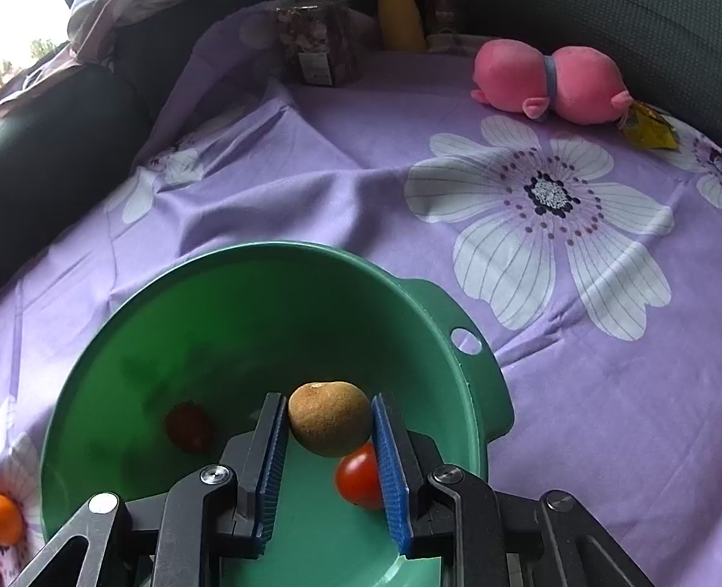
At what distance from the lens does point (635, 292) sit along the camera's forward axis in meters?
0.210

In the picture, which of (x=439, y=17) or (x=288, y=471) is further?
(x=439, y=17)

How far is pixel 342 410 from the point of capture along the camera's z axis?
10.4cm

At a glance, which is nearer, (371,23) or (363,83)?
(363,83)

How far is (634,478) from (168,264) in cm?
35.2

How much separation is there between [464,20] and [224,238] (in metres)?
0.498

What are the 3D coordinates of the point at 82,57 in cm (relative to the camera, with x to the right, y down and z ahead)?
(-39.5, -35.3, 35.7)

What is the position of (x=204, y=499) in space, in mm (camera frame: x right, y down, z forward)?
(-32, 43, 65)

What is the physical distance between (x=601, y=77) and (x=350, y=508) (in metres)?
0.421

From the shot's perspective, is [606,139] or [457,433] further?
[606,139]

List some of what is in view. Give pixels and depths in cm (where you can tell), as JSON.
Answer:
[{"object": "pink plush toy", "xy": [547, 79], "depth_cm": 30.9}, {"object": "clear jar", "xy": [317, 45]}, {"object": "yellow bottle", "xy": [399, 18], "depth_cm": 46.4}, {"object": "brown kiwi-like fruit", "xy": [329, 419], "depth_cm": 10.3}]

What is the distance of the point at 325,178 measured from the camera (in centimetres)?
28.3

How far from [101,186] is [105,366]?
0.406m

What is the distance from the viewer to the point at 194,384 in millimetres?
213

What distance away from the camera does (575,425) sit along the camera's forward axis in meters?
0.170

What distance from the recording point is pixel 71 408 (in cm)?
15.1

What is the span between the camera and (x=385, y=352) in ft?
0.550

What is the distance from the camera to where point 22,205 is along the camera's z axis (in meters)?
0.374
